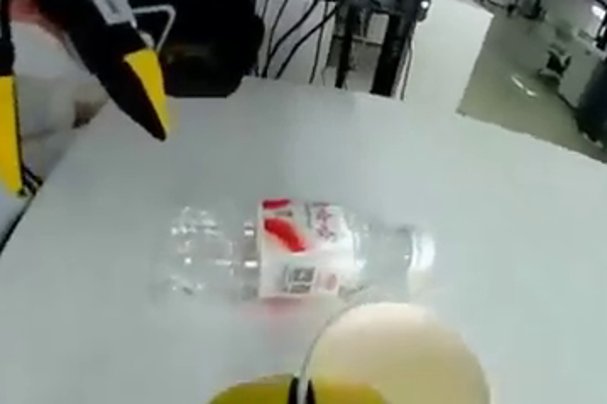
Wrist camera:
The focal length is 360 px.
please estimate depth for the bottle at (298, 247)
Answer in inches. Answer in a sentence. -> Seen from the camera, the bottle at (298, 247) lies at a depth of 7.5in.
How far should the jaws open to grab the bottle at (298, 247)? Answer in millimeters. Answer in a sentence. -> The width of the bottle at (298, 247) is 56mm.
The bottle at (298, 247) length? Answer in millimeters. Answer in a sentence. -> A ruler laid along the bottle at (298, 247) would read about 184mm.
